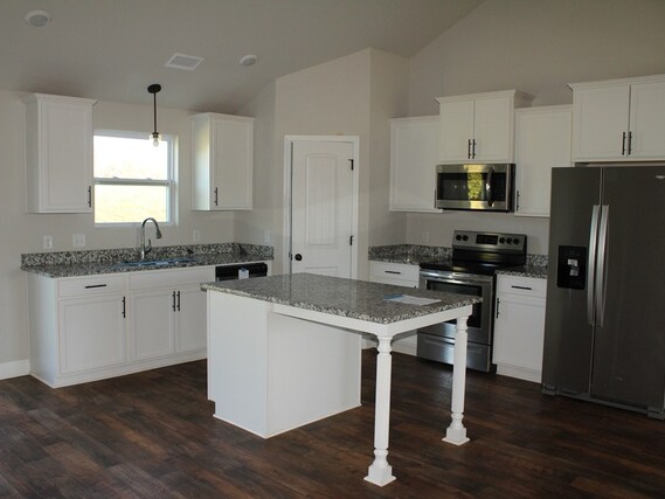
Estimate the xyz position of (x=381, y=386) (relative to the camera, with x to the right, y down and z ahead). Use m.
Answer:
(0.26, 0.73, 3.40)

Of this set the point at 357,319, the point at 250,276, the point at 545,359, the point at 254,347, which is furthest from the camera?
the point at 250,276

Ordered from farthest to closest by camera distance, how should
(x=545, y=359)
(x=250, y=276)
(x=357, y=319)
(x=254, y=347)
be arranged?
(x=250, y=276) → (x=545, y=359) → (x=254, y=347) → (x=357, y=319)

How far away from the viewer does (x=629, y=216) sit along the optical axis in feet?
14.6

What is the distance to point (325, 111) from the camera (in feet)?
19.9

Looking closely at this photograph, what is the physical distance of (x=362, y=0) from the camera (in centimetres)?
518

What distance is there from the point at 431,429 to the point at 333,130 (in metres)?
3.08

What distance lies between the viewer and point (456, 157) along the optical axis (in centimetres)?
575

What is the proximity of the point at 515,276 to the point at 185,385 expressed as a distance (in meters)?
2.81

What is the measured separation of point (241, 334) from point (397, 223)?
2.89m

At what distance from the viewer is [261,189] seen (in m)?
6.30

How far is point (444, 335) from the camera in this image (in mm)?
5653

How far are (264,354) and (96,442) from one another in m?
1.14

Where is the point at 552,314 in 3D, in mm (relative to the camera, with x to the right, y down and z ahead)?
(1672, 498, 4846)

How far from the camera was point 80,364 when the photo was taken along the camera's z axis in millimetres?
4933

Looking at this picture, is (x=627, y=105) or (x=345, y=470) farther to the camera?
(x=627, y=105)

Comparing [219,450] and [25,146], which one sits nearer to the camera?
[219,450]

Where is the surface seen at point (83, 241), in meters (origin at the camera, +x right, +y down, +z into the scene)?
(-2.17, -0.07, 5.51)

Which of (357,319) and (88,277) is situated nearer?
(357,319)

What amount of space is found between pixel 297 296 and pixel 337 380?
91 cm

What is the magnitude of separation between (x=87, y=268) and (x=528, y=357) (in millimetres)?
3654

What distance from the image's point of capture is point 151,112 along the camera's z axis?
231 inches

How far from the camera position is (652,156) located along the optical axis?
180 inches
